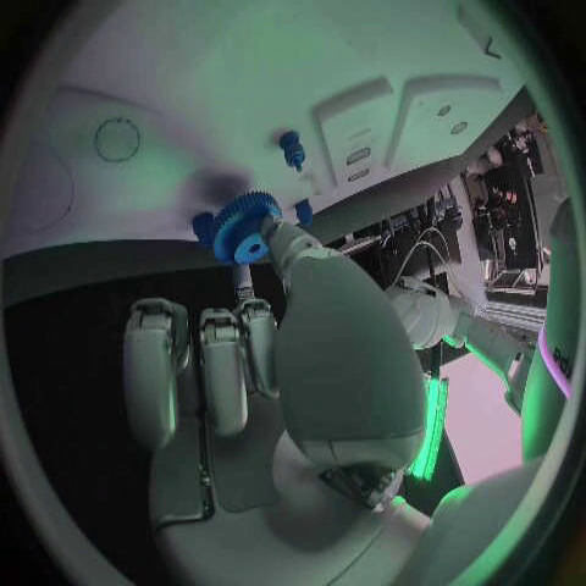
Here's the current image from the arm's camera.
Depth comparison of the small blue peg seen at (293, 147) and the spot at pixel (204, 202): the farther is the spot at pixel (204, 202).
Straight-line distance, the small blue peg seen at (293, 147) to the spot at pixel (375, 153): 9cm.
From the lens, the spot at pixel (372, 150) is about 12cm away.
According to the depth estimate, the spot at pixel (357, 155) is 12cm from the camera.
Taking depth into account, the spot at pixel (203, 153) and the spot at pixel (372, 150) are 14cm apart.
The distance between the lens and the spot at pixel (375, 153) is 12cm.
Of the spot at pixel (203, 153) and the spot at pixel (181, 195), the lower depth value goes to the spot at pixel (203, 153).
